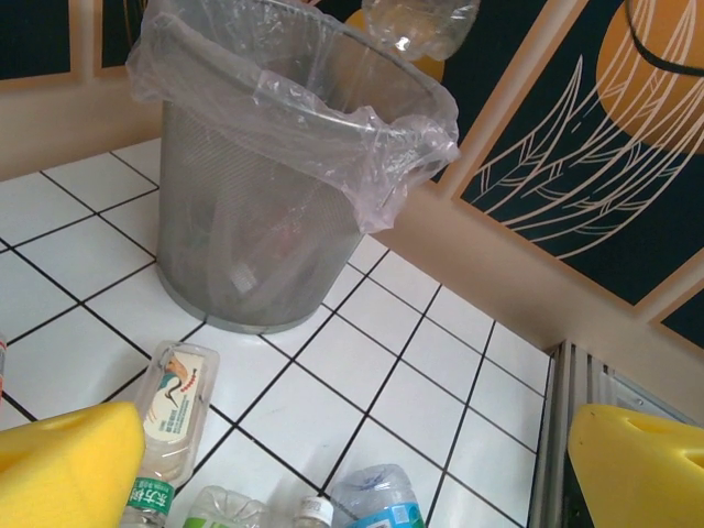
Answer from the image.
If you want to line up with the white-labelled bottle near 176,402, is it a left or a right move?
left

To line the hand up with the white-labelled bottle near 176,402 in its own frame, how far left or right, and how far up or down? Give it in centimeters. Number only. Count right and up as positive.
-13.9, -17.5

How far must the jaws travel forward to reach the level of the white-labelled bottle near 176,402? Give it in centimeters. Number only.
18.9

